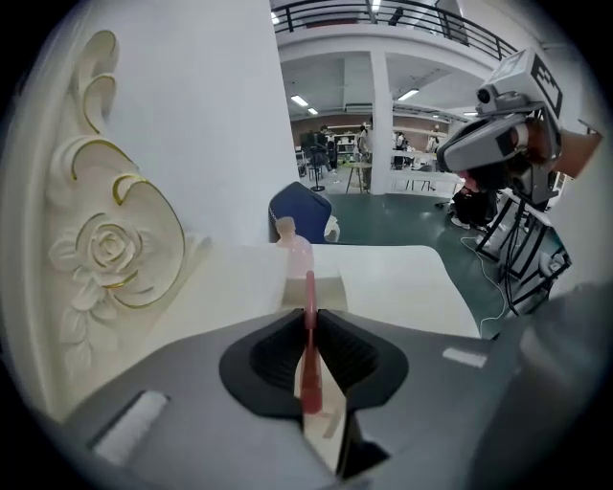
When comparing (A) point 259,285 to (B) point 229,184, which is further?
(B) point 229,184

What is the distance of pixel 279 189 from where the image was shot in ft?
1.727

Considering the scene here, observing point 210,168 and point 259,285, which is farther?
point 210,168

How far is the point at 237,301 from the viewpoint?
0.439ft

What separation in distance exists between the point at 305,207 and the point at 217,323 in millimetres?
545

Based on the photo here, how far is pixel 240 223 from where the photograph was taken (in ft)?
1.068

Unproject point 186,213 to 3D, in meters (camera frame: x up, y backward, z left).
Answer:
(0.045, -0.187, 0.190)

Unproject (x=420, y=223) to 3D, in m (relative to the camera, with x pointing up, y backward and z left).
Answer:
(0.245, -1.578, -1.449)

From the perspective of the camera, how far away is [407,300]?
194 mm

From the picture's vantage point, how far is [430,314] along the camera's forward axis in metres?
0.166

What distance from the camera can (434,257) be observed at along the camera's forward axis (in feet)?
0.799

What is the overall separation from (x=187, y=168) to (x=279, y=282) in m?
0.231

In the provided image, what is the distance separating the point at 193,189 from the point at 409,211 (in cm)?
236.0

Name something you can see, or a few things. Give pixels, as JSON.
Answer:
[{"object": "thin pink stick", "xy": [308, 375]}, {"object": "open drawer", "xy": [330, 292]}]

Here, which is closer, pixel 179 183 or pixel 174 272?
pixel 174 272

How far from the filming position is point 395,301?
0.197 m

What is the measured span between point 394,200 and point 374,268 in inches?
95.71

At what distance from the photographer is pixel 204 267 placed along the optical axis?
178mm
